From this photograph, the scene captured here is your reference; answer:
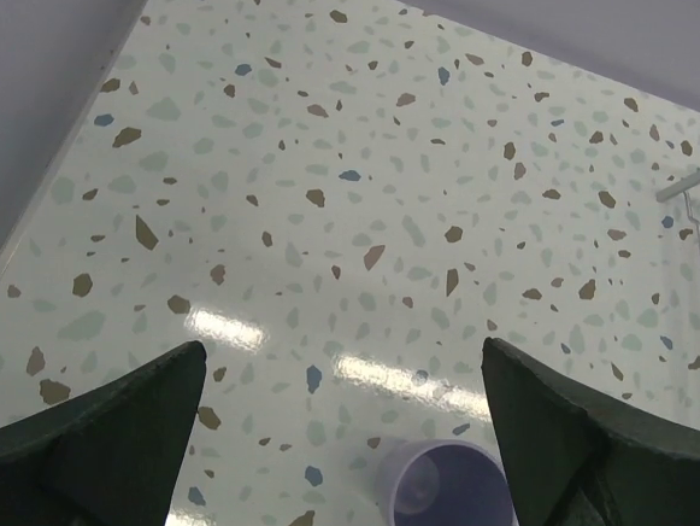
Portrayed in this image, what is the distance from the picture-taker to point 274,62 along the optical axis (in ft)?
1.50

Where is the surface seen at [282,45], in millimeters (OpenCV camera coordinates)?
(-66, -213, 464)

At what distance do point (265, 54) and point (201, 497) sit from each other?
1.284 feet

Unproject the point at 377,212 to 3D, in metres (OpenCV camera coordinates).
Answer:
(0.025, -0.045, 0.429)

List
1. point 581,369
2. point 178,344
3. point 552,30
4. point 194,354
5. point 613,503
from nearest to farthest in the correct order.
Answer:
point 613,503 < point 194,354 < point 178,344 < point 581,369 < point 552,30

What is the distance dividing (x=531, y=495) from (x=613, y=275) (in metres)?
0.41

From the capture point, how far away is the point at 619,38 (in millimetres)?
476

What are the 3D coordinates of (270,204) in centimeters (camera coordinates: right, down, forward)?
(-7.0, -5.1, 41.7)

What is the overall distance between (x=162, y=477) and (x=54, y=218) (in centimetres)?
34.7

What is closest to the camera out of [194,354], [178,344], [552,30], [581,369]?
[194,354]

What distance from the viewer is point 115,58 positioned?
17.25 inches

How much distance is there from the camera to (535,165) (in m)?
0.47

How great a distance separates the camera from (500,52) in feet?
1.64

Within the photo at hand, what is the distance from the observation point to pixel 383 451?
373 millimetres

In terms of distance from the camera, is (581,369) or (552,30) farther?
(552,30)

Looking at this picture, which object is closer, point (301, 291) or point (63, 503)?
point (63, 503)

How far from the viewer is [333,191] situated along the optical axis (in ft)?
1.41

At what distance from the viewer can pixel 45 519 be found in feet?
0.24

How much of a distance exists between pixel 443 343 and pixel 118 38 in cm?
41.0

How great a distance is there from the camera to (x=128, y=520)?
10.0 cm

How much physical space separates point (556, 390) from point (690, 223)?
49.7 centimetres

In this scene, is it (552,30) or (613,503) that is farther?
(552,30)

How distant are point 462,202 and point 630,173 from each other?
7.73 inches
